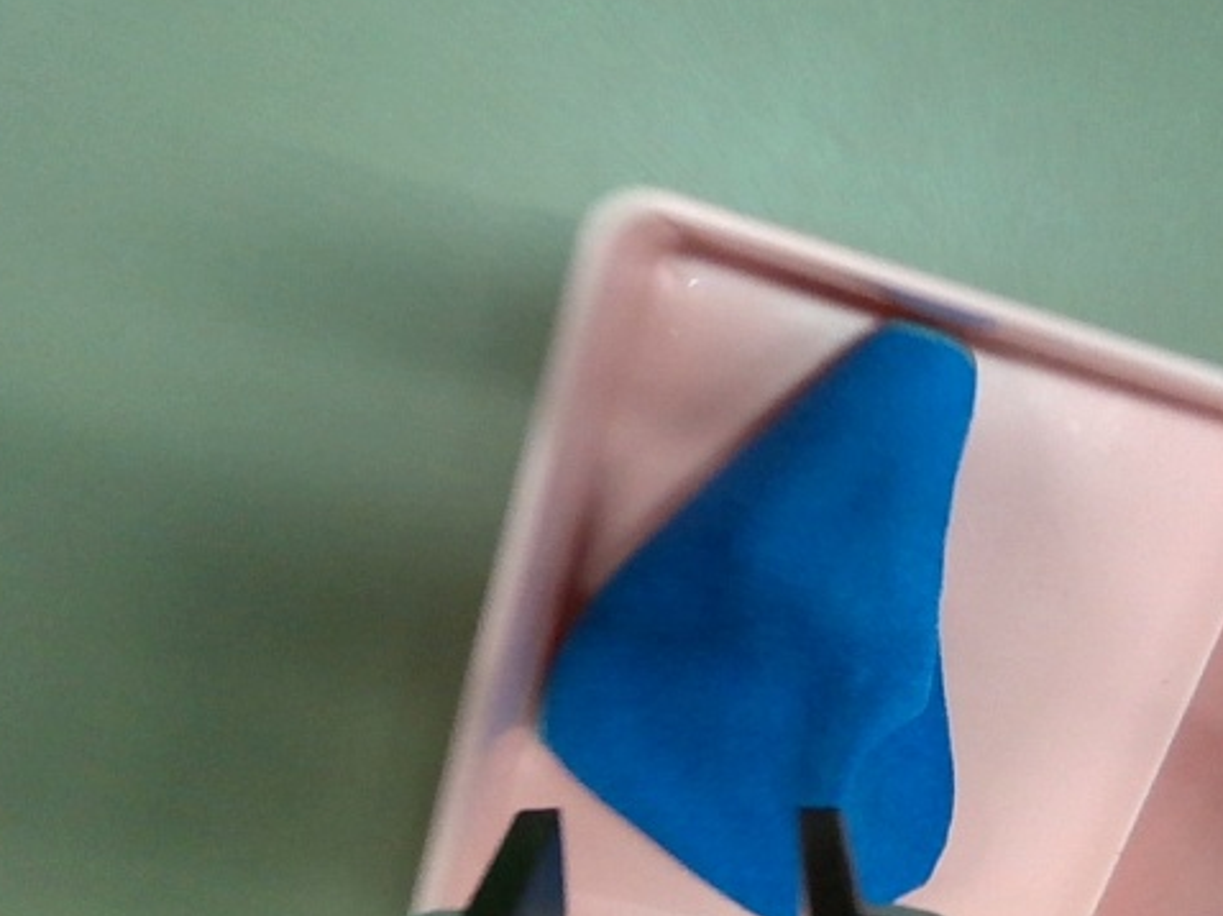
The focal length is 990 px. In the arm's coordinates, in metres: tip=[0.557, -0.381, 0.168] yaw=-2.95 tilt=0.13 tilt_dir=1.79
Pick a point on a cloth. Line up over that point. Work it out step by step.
Cloth: pixel (779, 635)
Spot straight below the gripper: (702, 587)
Offset right in the picture ≈ 0.022 m
Offset up in the picture ≈ -0.009 m
Picture right, in the arm's axes = (cos(yaw), sin(yaw)) = (cos(-2.95), sin(-2.95)) = (-0.982, -0.190)
Picture up, in the arm's axes = (-sin(yaw), cos(yaw)) = (0.190, -0.982)
Move = offset right * picture right + offset up * picture up = 0.022 * (-0.982, -0.190) + (-0.009) * (0.190, -0.982) = (-0.023, 0.005) m
Goal = tip + move = (0.557, -0.381) + (-0.023, 0.005) = (0.534, -0.376) m
Length of the move = sqrt((-0.023)^2 + 0.005^2) = 0.024 m
Already lined up (within 0.02 m)? 0.024 >= 0.02, so no
